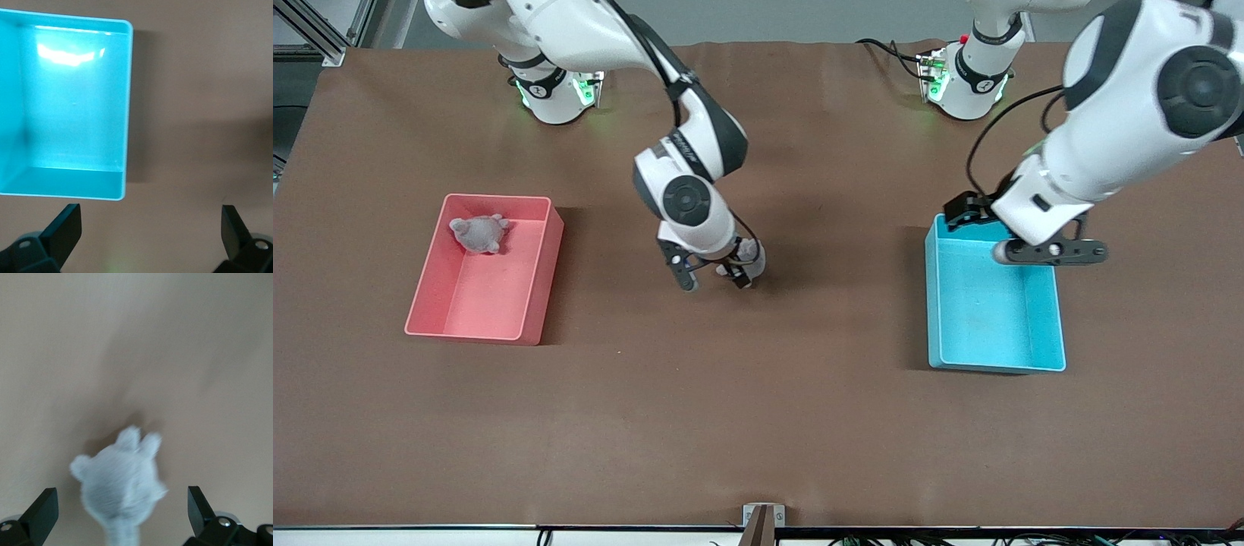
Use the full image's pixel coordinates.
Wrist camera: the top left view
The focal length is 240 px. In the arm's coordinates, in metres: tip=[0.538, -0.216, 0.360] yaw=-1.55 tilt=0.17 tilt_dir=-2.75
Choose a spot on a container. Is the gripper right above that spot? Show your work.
Container: at (72, 114)
Going straight down, the gripper lands at: (150, 116)
Error right in the image ≈ -0.165 m
Error up in the image ≈ 0.010 m
Image right, in the arm's axes = (cos(yaw), sin(yaw)) = (cos(-1.55), sin(-1.55)) = (0.021, -1.000)
Image up, in the arm's axes = (-sin(yaw), cos(yaw)) = (1.000, 0.021)
Move = error right × image right + error up × image up = -0.165 × (0.021, -1.000) + 0.010 × (1.000, 0.021) = (0.007, 0.165) m
New position = tip + move = (0.538, -0.216) + (0.007, 0.165) = (0.545, -0.051) m
Distance to move = √(0.007² + 0.165²) = 0.165 m
Lined up (within 0.02 m)? 0.165 ≥ 0.02, so no
